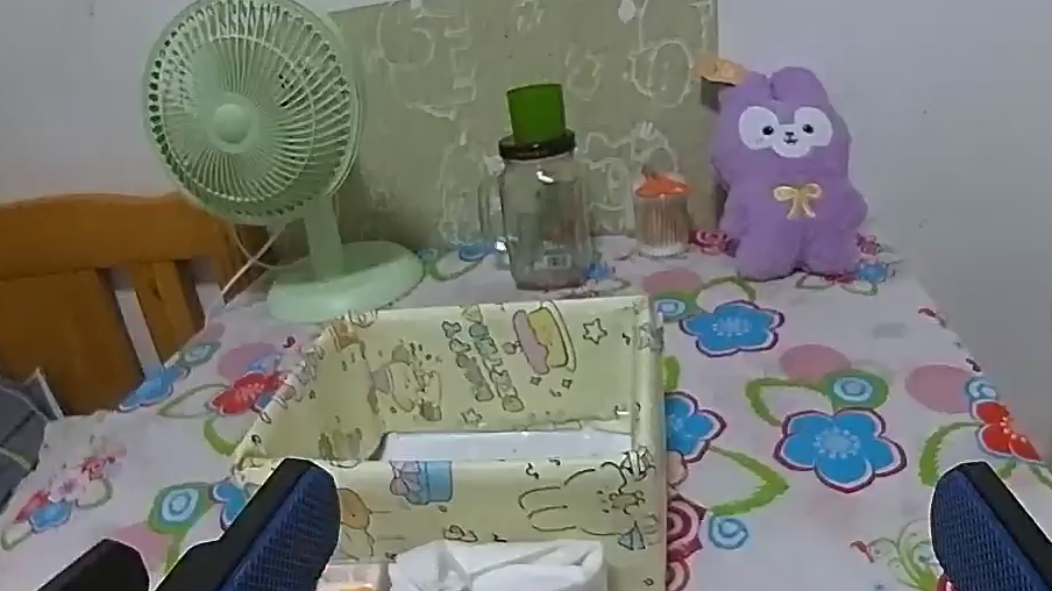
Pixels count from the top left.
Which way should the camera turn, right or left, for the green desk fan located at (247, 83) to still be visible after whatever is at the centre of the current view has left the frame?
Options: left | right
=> left
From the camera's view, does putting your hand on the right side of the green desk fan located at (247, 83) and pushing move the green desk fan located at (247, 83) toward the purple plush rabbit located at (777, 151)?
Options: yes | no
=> no
